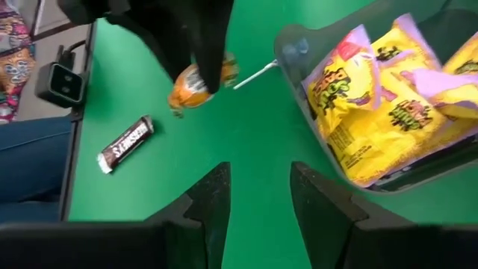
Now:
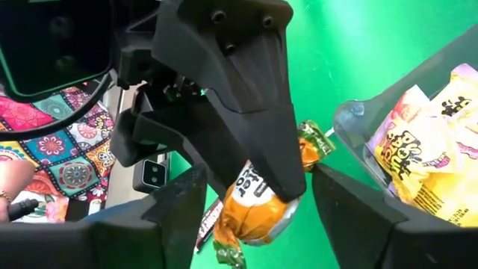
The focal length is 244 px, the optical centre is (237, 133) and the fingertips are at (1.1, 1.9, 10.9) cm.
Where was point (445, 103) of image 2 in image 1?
[381, 49]
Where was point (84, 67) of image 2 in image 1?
out of view
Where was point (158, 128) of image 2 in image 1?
out of view
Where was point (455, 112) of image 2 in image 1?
[386, 60]
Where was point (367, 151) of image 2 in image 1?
[301, 88]
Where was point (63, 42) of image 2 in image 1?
out of view
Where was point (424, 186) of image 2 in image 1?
[342, 124]
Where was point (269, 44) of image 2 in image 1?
out of view
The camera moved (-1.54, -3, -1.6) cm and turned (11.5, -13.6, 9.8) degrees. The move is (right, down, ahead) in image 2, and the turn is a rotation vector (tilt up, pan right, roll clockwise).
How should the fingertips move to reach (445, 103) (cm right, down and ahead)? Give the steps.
In image 1: (381, 49)
Lens distortion: small
Corrected for the turn = (381, 49) rotated by (-11.5, 13.6, -9.8) degrees = (444, 60)
Parallax in y = 60 - 103 = -43 px
Pixels from centre = 60 - 133 = -73 px
Depth = (focal length × move down - pixels from centre × move ahead) / parallax = (244 × (-3) - (-73) × (-1.6)) / (-43) = (-732 - 116.8) / (-43) = -848.8 / (-43) = 19.7 cm
Right of the camera ≈ 17.0 cm
Down from the camera ≈ -2.5 cm
From the fingertips = (right, down, depth) - fingertips = (17.0, -2.5, 19.7) - (1.1, 1.9, 10.9) = (15.9, -4.4, 8.8) cm
Between the fingers? no
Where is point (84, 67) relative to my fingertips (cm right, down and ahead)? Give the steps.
In image 1: out of view, so can't triangulate
Depth ≈ 11.8 cm
Right of the camera = (x - centre x) × depth / focal length = (84 - 237) × 11.8 / 244 = -7.4 cm
Down from the camera = (y - centre y) × depth / focal length = (67 - 133) × 11.8 / 244 = -3.2 cm
From the fingertips = (right, down, depth) - fingertips = (-7.4, -3.2, 11.8) - (1.1, 1.9, 10.9) = (-8.5, -5.1, 0.9) cm
Between the fingers? no
